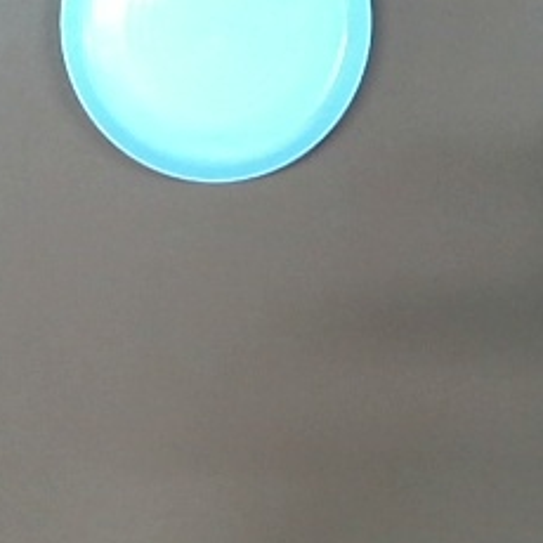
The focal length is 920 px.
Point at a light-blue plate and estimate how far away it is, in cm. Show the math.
Position in the image: (218, 3)
Edges: (62, 22), (371, 22)
Size in pixels = 371 - 62 = 309 px
True size ~ 18.5 cm
Depth = focal length * true size / size in pixels = 920 * 18.5 / 309 = 55.1 cm
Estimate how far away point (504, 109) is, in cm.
56.4
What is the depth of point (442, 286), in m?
0.59
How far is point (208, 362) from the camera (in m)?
0.61
